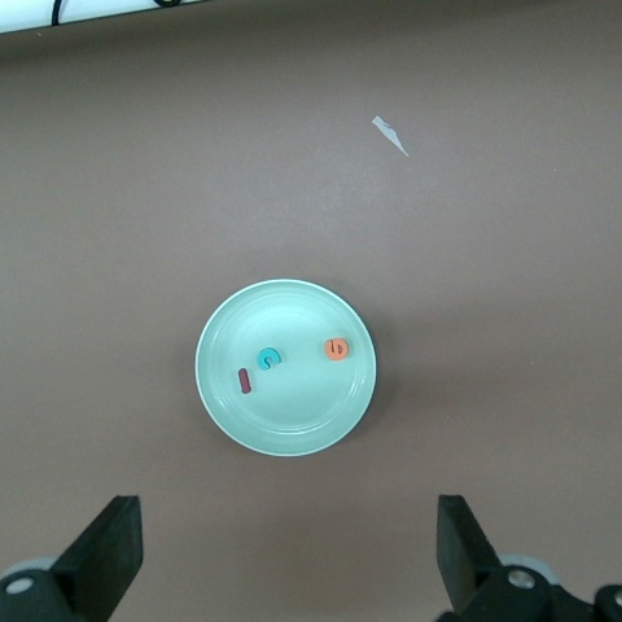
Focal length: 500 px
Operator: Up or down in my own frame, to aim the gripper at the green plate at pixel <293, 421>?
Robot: In the end effector's frame, pointing straight at the green plate at pixel <293, 421> requires the gripper to move down.
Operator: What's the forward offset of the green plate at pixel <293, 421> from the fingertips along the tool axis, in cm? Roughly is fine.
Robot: Counting only the direction the gripper points, the green plate at pixel <293, 421> is ahead of the jaw tips by 41 centimeters.
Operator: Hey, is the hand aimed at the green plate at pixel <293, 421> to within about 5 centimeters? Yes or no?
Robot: no
